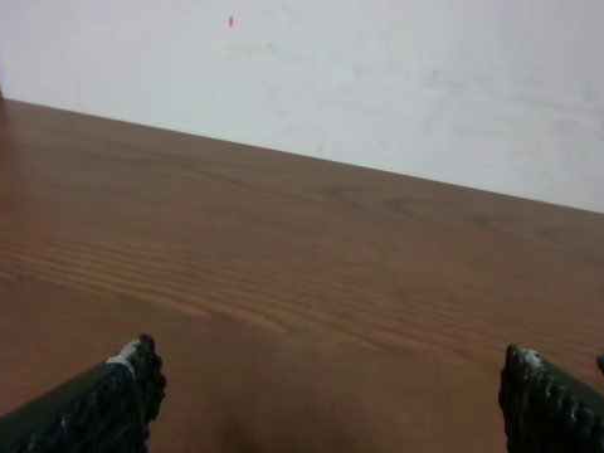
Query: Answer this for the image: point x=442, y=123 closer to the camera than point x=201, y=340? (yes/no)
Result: no
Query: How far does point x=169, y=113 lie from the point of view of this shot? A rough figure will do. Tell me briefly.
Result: Estimated at 63 cm.
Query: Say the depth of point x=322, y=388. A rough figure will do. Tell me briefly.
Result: It's 28 cm away.
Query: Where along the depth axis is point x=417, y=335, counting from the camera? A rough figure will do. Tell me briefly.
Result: It's 33 cm away.
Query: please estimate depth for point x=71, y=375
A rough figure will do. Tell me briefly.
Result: 27 cm.
